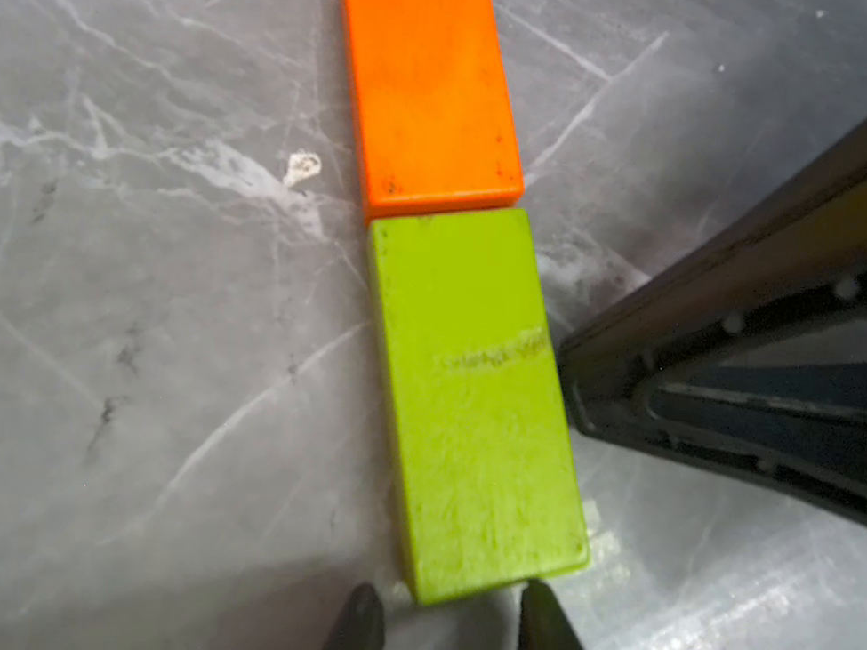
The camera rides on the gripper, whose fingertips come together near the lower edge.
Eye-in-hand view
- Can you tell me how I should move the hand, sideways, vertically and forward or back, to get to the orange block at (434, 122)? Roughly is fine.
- Shift 0 cm to the left, 6 cm up and 5 cm forward.
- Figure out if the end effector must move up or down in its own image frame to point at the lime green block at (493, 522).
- It's up.
